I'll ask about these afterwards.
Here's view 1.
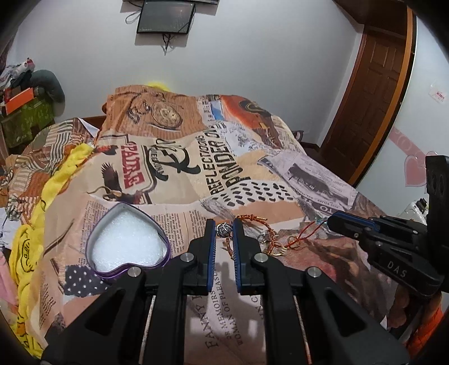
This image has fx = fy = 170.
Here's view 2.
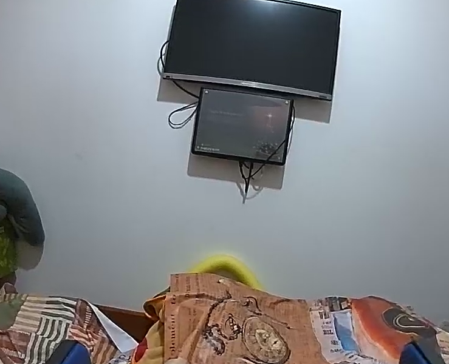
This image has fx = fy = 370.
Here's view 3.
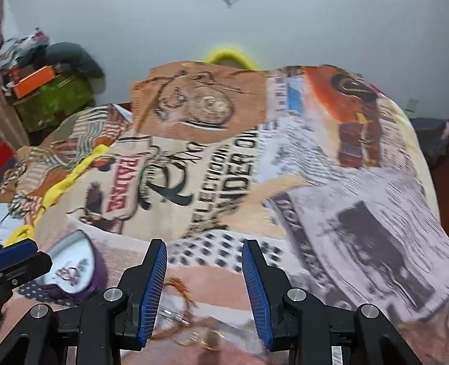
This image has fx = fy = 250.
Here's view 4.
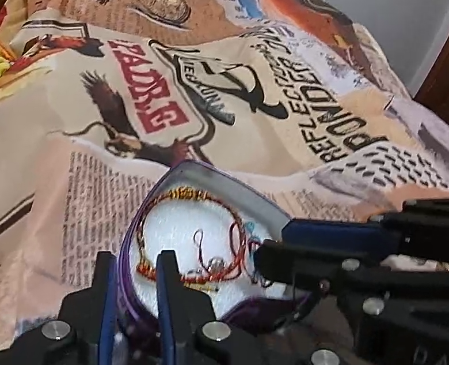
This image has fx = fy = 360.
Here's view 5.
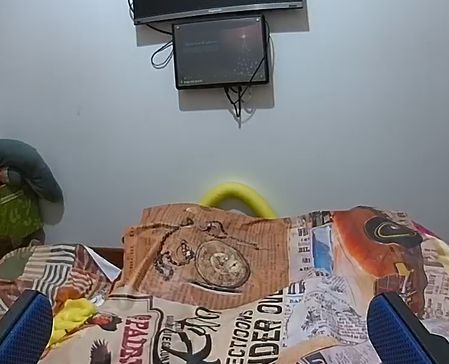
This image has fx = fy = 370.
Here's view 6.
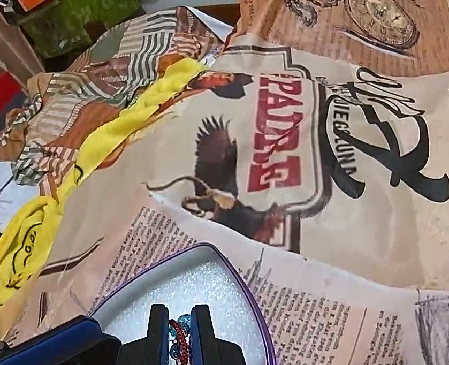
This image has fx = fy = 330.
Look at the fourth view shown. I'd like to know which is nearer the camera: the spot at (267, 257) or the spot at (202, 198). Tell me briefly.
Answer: The nearer one is the spot at (267, 257).
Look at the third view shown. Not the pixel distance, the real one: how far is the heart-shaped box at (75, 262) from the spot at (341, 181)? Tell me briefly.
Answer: Best guess: 388 millimetres.
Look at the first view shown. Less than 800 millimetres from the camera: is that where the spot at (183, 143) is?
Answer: Yep.
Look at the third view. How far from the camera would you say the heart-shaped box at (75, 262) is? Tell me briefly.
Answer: 265 millimetres from the camera.
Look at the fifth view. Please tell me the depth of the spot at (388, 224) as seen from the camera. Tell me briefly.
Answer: The depth is 873 millimetres.
